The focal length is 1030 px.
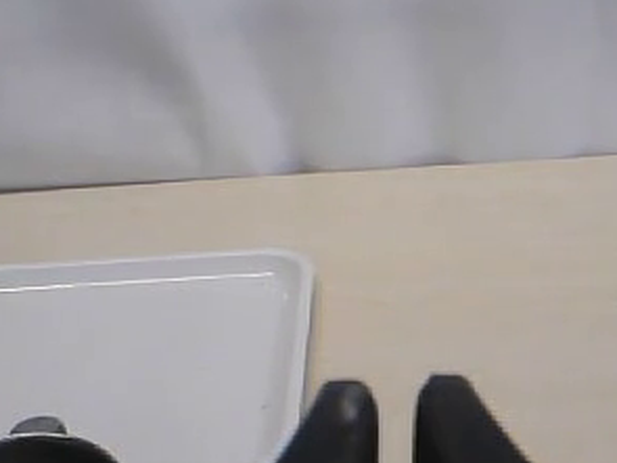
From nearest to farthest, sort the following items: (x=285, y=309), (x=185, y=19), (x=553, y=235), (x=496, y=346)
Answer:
(x=496, y=346), (x=285, y=309), (x=553, y=235), (x=185, y=19)

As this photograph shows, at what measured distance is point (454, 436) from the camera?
3.88 inches

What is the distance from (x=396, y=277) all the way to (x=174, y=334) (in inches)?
5.17

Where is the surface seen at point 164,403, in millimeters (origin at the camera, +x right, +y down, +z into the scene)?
(-70, 84, 509)

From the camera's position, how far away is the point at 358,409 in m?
0.106

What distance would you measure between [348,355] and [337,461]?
0.442 meters

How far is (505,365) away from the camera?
0.510m

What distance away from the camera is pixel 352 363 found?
525 millimetres

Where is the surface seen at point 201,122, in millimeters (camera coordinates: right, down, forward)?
(-74, -76, 726)

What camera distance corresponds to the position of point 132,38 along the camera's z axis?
695 millimetres

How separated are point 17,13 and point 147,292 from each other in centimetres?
21.9

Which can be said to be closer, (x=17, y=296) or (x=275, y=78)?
(x=17, y=296)

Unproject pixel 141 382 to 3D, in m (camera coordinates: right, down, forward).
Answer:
(-0.084, 0.076, 0.527)

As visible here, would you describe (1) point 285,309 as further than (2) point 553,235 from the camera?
No

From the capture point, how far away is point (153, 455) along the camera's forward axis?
0.476m

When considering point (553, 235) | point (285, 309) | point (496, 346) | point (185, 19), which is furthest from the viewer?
point (185, 19)

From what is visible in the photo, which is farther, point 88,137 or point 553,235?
point 88,137

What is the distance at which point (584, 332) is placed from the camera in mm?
530

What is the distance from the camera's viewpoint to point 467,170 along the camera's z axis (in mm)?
723

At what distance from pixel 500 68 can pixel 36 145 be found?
13.01 inches

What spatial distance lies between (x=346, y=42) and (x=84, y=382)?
29.1 cm

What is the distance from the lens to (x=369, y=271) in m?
0.609

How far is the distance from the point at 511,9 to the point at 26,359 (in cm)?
37.1
